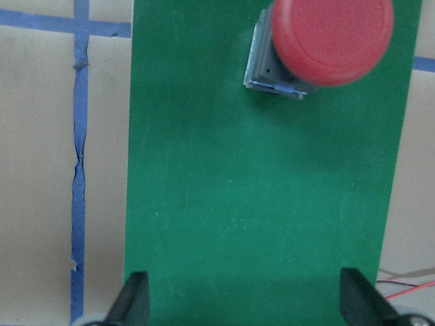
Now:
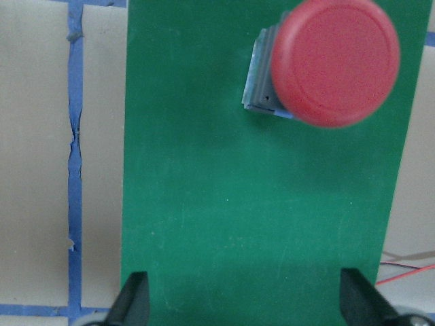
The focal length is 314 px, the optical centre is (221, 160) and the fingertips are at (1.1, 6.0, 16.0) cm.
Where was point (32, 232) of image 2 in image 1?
[36, 253]
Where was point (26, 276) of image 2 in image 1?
[28, 296]
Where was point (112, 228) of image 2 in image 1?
[114, 247]
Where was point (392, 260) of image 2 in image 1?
[390, 278]
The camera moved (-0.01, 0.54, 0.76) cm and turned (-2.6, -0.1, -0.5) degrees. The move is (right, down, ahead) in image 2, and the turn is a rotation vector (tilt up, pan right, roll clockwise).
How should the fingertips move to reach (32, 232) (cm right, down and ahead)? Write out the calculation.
Match in image 1: (36, 253)
Lens distortion: small
With the camera's turn undone = (36, 253) rotated by (2.6, 0.1, 0.5) degrees = (38, 236)
Parallax in x = 38 - 32 = 6 px, too small to triangulate
Estimated depth ≈ 23.9 cm
Right of the camera = (x - centre x) · depth / focal length = (32 - 221) · 23.9 / 314 = -14.4 cm
Down from the camera = (y - centre y) · depth / focal length = (232 - 160) · 23.9 / 314 = 5.5 cm
From the fingertips = (right, down, depth) - fingertips = (-14.4, 5.5, 23.9) - (1.1, 6.0, 16.0) = (-15.5, -0.5, 7.9) cm
Between the fingers? no
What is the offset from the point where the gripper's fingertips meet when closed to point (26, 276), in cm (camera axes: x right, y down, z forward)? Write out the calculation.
Match in image 1: (28, 296)
Lens distortion: small
With the camera's turn undone = (28, 296) rotated by (2.6, 0.1, 0.5) degrees = (31, 278)
Parallax in x = 31 - 26 = 5 px, too small to triangulate
Estimated depth ≈ 24.5 cm
Right of the camera = (x - centre x) · depth / focal length = (26 - 221) · 24.5 / 314 = -15.2 cm
Down from the camera = (y - centre y) · depth / focal length = (276 - 160) · 24.5 / 314 = 9.1 cm
From the fingertips = (right, down, depth) - fingertips = (-15.2, 9.1, 24.5) - (1.1, 6.0, 16.0) = (-16.3, 3.1, 8.5) cm
Between the fingers? no
